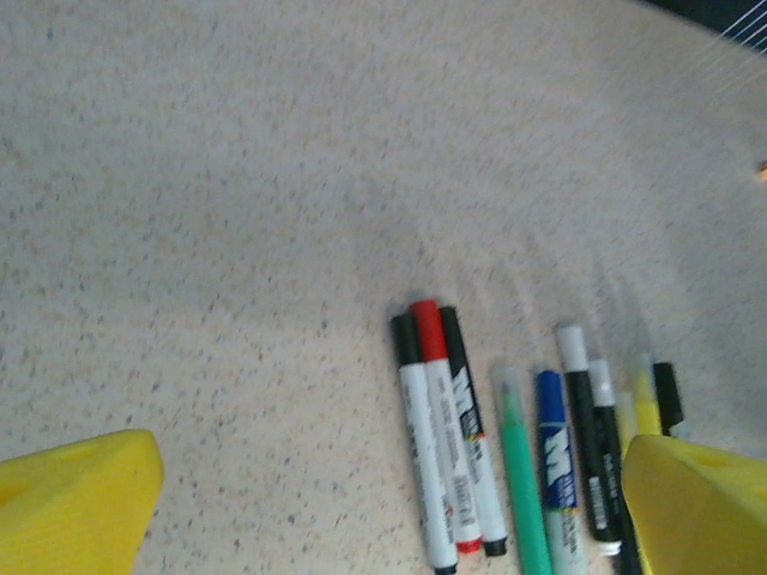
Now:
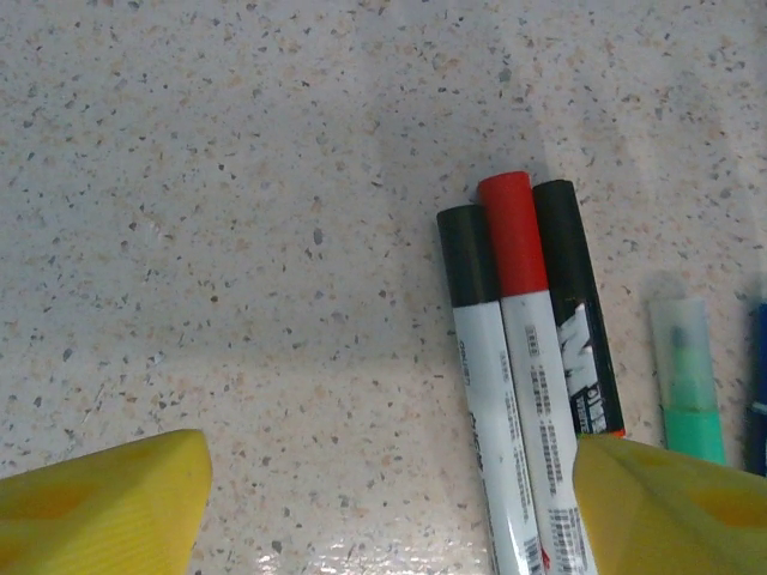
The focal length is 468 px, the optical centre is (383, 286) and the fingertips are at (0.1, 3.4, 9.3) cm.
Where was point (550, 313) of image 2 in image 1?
[449, 370]
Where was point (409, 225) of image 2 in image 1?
[374, 323]
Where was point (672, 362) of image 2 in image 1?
[503, 400]
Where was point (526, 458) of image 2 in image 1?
[440, 449]
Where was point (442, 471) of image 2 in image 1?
[391, 465]
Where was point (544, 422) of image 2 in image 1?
[448, 428]
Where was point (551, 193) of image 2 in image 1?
[446, 312]
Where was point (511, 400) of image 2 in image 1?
[431, 417]
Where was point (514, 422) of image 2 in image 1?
[433, 429]
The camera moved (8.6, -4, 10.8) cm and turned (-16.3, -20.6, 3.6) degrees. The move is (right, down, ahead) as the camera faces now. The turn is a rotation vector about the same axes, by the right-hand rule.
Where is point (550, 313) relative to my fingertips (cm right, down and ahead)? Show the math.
In image 1: (449, 370)
Lens distortion: small
With the camera's turn undone = (449, 370) rotated by (16.3, 20.6, -3.6) degrees = (639, 226)
Shift in x = 639 - 550 = 89 px
Pixels from centre = 639 - 383 = 256 px
Depth = (focal length × move right - pixels from centre × move ahead) / shift = (468 × 8.6 - 256 × 10.8) / 89 = (4024.8 - 2764.8) / 89 = 1260 / 89 = 14.2 cm
Right of the camera = (x - centre x) × depth / focal length = (550 - 383) × 14.2 / 468 = 5.1 cm
Down from the camera = (y - centre y) × depth / focal length = (313 - 286) × 14.2 / 468 = 0.8 cm
Offset = (right, down, depth) - fingertips = (5.1, 0.8, 14.2) - (0.1, 3.4, 9.3) = (5.0, -2.6, 4.9) cm
Would closing now pinch that exact spot? no
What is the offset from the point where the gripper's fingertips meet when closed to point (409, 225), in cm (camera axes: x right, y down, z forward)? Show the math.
In image 1: (374, 323)
Lens distortion: small
With the camera's turn undone = (374, 323) rotated by (16.3, 20.6, -3.6) degrees = (549, 180)
Shift in x = 549 - 409 = 140 px
Pixels from centre = 549 - 383 = 166 px
Depth = (focal length × move right - pixels from centre × move ahead) / shift = (468 × 8.6 - 166 × 10.8) / 140 = (4024.8 - 1792.8) / 140 = 2232 / 140 = 15.9 cm
Right of the camera = (x - centre x) × depth / focal length = (409 - 383) × 15.9 / 468 = 0.9 cm
Down from the camera = (y - centre y) × depth / focal length = (225 - 286) × 15.9 / 468 = -2.1 cm
Offset = (right, down, depth) - fingertips = (0.9, -2.1, 15.9) - (0.1, 3.4, 9.3) = (0.8, -5.5, 6.6) cm
Would closing now pinch that exact spot? no
